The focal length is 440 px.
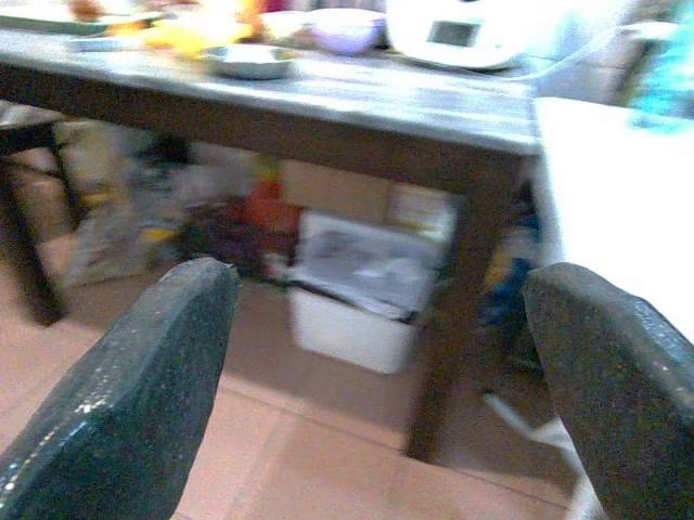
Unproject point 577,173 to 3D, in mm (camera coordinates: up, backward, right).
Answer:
(81, -448, 234)

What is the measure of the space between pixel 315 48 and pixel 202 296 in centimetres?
99.9

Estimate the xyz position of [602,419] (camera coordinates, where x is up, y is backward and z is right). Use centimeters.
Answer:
(-2.8, -7.3, 4.3)

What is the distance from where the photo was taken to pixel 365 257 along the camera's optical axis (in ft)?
3.548

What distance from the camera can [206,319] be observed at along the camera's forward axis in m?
0.081

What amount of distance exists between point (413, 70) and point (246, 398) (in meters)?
0.791

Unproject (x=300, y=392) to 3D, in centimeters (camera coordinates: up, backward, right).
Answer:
(-32.7, -103.9, -10.9)

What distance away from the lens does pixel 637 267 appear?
0.292m

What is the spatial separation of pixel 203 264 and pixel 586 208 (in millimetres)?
367

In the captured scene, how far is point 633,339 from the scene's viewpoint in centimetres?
6.8

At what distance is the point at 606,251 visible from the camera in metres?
0.306

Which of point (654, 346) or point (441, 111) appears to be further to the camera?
point (441, 111)

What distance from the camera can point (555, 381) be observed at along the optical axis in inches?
3.50

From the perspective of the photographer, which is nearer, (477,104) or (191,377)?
(191,377)

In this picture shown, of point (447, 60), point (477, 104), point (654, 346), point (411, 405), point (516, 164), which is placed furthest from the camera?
point (411, 405)

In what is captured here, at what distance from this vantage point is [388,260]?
107.3 cm

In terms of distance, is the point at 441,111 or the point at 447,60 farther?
the point at 447,60

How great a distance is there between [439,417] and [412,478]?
14.7 centimetres

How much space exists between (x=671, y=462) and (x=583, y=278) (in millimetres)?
35

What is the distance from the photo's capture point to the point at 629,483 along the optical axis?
6.8 cm

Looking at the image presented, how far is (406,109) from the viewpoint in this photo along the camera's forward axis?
1.902ft

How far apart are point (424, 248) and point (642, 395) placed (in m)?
1.055

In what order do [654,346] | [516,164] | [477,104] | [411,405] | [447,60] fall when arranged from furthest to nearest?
[411,405], [447,60], [477,104], [516,164], [654,346]
